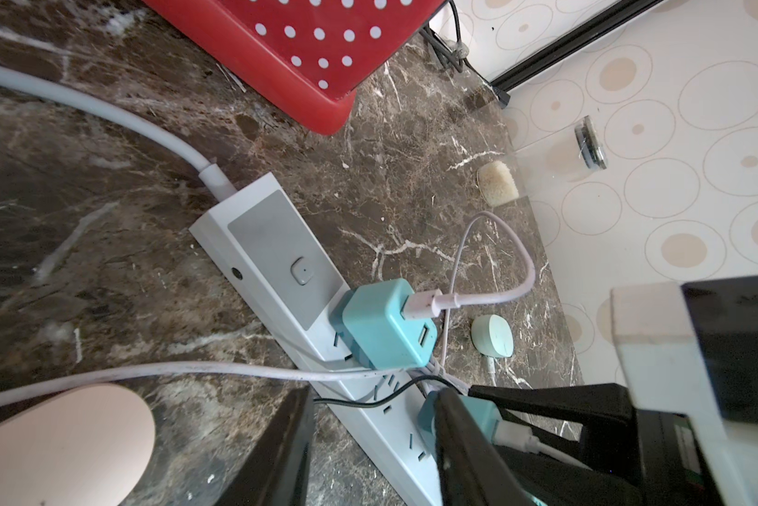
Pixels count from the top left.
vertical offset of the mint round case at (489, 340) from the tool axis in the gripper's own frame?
15.9 cm down
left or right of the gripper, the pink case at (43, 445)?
left
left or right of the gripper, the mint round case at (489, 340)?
right
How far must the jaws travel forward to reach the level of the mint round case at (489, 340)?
18.0 cm
